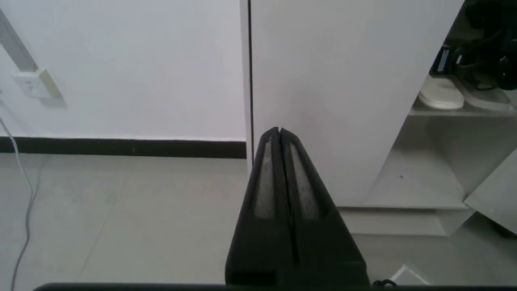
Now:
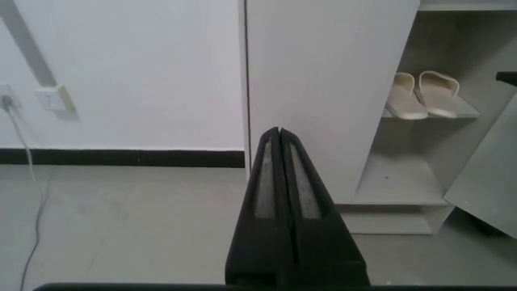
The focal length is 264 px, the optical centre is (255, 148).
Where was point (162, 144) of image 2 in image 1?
[158, 133]
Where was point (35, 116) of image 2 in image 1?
[18, 103]
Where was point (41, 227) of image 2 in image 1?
[31, 222]
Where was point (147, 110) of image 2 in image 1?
[139, 97]
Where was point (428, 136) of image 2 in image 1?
[450, 131]
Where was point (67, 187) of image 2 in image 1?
[58, 179]
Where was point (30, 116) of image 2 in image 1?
[12, 103]
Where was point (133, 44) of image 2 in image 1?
[120, 23]
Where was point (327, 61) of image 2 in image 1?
[348, 54]
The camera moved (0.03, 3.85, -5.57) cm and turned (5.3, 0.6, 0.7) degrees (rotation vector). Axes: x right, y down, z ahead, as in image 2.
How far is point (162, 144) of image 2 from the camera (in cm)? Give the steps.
Match in image 1: (158, 133)
Lens distortion: small
Without the rotation = (158, 133) rotated by (-5.3, -0.6, -0.7) degrees = (155, 159)
Disparity in y = 159 - 144 = 15 px
Pixels from centre = 159 - 148 = 11 px
Depth = (focal length * move down - pixels from centre * move ahead) / disparity = (264 * 3.85 - 11 * (-5.57)) / 15 = (1016.4 - (-61.27)) / 15 = 1077.67 / 15 = 71.8 cm
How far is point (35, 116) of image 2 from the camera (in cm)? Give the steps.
Match in image 1: (18, 103)
Lens distortion: small
Without the rotation = (18, 103) rotated by (-5.3, -0.6, -0.7) degrees = (15, 130)
Disparity in x = 15 - 35 = -20 px
Pixels from centre = 15 - 255 = -240 px
Depth = (focal length * move right - pixels from centre * move ahead) / disparity = (264 * 0.03 - (-240) * (-5.57)) / (-20) = (7.92 - 1336.8) / (-20) = -1328.88 / (-20) = 66.4 cm
